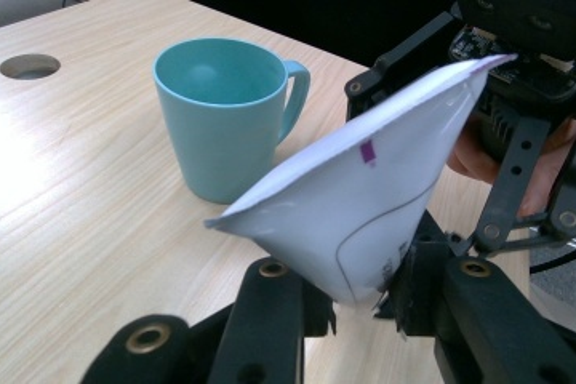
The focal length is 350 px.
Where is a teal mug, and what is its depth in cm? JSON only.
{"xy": [221, 77], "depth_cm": 27.2}
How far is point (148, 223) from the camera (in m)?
0.257
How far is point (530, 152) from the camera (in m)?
0.126
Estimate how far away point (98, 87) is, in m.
0.347
